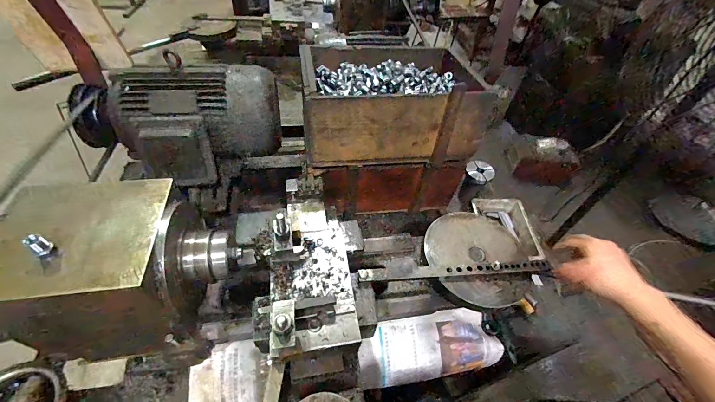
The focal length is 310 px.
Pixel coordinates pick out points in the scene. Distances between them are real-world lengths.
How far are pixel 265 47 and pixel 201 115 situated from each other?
2.330 feet

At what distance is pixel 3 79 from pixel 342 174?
0.79 m

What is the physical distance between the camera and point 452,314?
588mm

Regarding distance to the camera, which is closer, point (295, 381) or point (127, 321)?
point (295, 381)

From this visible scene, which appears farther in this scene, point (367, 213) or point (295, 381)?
point (367, 213)

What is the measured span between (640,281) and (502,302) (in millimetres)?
179

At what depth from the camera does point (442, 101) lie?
0.56 metres

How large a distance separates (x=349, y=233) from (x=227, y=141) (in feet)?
1.02

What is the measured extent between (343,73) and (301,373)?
538mm

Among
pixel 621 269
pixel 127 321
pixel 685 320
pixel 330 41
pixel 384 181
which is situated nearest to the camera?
pixel 685 320

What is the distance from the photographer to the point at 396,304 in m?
0.50

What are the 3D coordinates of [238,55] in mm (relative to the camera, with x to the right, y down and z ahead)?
(-469, -577, 1221)

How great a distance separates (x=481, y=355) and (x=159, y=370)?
0.56 metres

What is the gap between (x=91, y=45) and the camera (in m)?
0.72

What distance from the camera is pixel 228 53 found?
47.55 inches

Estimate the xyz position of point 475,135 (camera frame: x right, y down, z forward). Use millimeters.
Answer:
(242, -135, 634)

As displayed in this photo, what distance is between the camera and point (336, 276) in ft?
1.46

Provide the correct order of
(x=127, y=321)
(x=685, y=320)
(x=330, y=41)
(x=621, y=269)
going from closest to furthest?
(x=685, y=320) → (x=621, y=269) → (x=127, y=321) → (x=330, y=41)

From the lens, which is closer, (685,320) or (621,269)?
(685,320)

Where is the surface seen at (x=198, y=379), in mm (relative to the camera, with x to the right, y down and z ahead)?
(-262, 294, 508)

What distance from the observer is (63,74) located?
0.79m

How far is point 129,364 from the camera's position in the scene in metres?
0.51

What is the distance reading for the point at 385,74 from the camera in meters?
0.61
